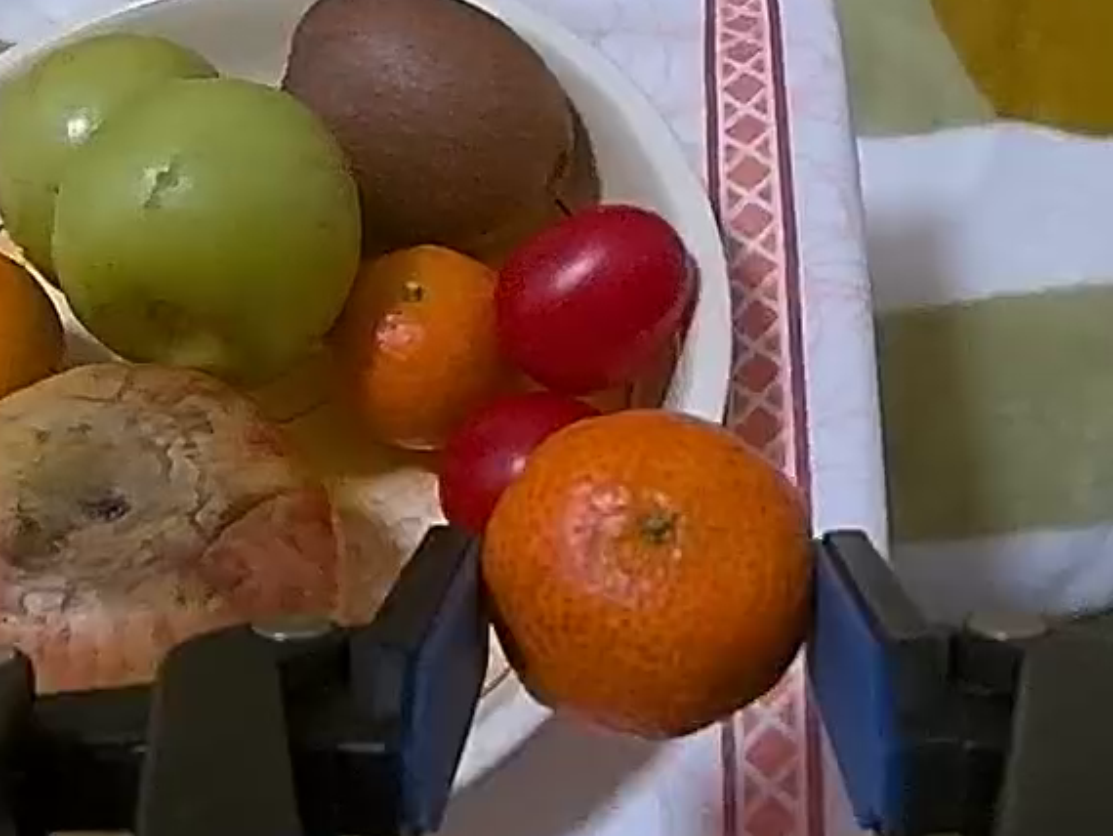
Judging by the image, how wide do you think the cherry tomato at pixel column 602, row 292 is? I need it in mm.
36 millimetres
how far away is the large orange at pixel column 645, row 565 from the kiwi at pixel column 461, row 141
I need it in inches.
6.2 inches
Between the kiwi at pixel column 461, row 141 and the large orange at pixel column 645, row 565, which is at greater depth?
the kiwi
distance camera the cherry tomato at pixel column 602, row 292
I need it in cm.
24.4 centimetres
